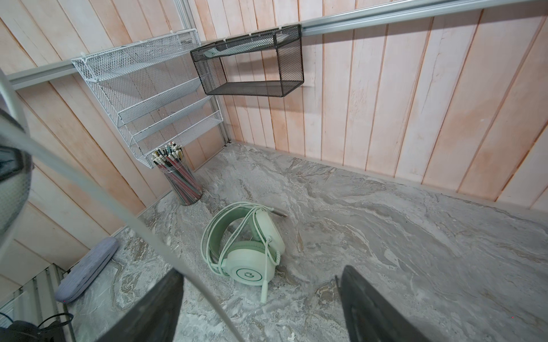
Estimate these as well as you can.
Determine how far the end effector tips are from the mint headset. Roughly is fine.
~28cm

